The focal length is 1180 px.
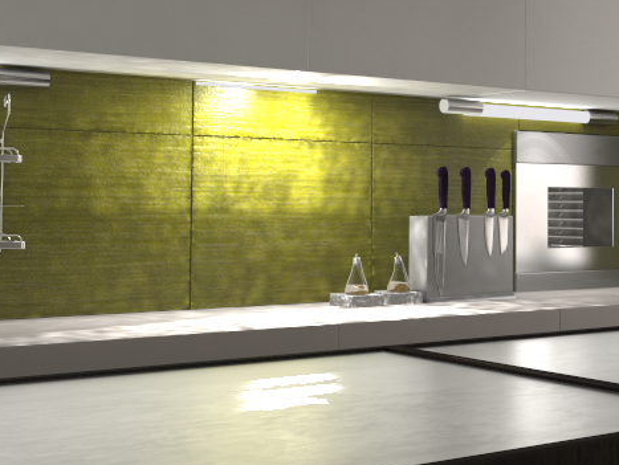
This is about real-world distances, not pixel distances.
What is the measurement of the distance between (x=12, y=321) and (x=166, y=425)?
1527 mm

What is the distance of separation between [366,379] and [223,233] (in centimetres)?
149

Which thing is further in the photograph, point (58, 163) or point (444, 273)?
point (444, 273)

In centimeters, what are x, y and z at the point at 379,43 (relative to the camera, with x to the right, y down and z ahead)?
(16, -44, 270)

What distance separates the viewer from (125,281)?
275 cm

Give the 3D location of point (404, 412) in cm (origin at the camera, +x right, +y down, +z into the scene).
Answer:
(10, 18, 120)

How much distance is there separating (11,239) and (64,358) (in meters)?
0.51

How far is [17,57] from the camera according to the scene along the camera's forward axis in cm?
244

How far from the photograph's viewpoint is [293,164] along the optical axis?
298cm

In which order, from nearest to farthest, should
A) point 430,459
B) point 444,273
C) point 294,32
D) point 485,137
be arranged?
point 430,459 → point 294,32 → point 444,273 → point 485,137

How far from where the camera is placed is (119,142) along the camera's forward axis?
2736 mm

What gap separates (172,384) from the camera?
1.40 metres

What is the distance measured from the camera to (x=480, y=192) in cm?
330

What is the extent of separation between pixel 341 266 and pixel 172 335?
83 cm

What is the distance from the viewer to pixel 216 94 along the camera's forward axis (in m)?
2.86

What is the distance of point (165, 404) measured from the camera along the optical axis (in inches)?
49.6

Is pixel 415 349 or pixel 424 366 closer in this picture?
pixel 424 366

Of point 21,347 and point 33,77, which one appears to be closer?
point 21,347

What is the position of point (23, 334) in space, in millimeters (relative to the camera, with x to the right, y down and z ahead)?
(-543, 192, 2334)

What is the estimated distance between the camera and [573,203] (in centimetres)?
348

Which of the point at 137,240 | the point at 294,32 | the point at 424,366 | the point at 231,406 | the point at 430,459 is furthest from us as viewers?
the point at 137,240

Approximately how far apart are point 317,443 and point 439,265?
2.02 m

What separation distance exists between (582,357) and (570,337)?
0.24 m
